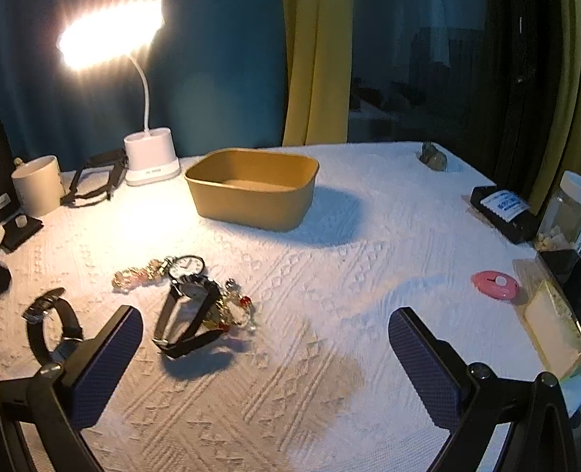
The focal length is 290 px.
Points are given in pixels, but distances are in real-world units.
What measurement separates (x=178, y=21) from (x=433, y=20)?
91.4 cm

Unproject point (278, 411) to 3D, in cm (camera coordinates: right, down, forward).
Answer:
(-0.6, 12.2, 17.5)

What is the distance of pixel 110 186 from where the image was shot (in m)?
0.423

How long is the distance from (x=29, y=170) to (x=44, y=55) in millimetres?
266

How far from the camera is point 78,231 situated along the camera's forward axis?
0.337 m

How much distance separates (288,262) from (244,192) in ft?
0.301

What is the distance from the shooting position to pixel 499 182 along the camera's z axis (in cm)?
87.1

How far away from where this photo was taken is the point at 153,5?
0.822ft

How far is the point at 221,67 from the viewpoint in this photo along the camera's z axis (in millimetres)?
465

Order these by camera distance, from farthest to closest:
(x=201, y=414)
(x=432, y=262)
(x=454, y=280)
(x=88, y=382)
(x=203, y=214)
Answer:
1. (x=203, y=214)
2. (x=432, y=262)
3. (x=454, y=280)
4. (x=201, y=414)
5. (x=88, y=382)

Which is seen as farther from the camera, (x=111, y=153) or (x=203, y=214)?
(x=111, y=153)

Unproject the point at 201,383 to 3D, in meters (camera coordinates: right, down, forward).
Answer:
(-0.063, 0.111, 0.189)

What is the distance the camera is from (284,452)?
0.492ft

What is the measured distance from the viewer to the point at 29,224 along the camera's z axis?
12.79 inches

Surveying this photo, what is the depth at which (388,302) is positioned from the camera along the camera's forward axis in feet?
0.835

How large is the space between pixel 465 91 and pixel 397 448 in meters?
1.258

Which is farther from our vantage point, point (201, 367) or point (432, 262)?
point (432, 262)

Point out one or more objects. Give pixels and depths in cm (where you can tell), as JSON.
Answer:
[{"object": "jar", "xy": [567, 208]}, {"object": "lit desk lamp", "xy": [150, 155], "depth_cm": 47.6}, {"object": "red-beaded bracelet", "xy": [236, 308]}, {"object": "black stand", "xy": [93, 180], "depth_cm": 48.1}, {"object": "tan open box", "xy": [254, 191], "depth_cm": 31.2}, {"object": "black box", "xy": [501, 208], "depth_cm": 32.6}]
